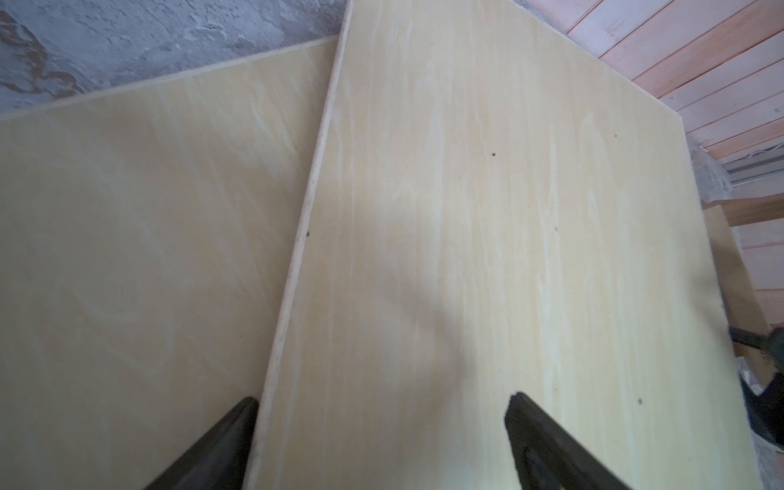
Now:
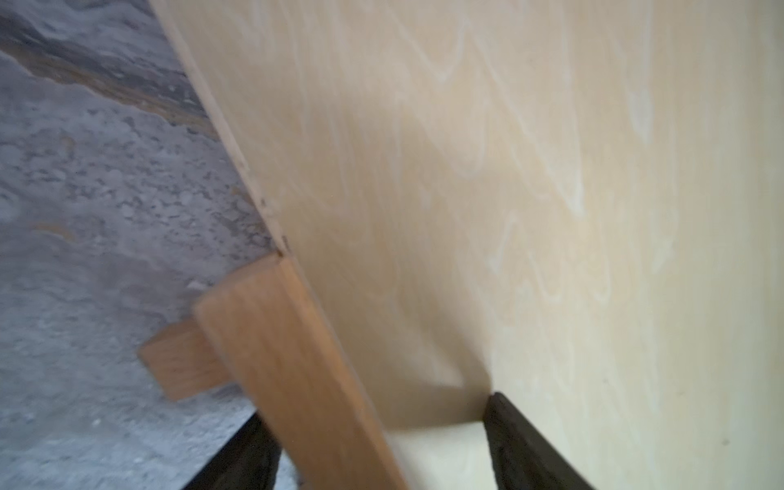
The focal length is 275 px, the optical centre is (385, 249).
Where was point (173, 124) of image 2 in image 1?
out of view
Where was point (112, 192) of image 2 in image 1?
out of view
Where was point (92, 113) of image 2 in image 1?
out of view
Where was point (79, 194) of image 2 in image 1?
out of view
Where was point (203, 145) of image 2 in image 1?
out of view
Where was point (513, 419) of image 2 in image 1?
on the gripper
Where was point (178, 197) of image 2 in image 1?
out of view
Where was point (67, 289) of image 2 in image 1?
out of view
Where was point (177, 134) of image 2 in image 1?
out of view
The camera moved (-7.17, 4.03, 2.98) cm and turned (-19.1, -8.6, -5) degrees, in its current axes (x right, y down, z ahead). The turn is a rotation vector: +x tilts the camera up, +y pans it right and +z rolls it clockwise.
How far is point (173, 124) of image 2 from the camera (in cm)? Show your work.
In image 1: out of view, so can't triangulate
Depth by eye ≈ 8.2 cm
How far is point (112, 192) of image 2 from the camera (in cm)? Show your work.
In image 1: out of view, so can't triangulate
Depth by eye ≈ 8.1 cm
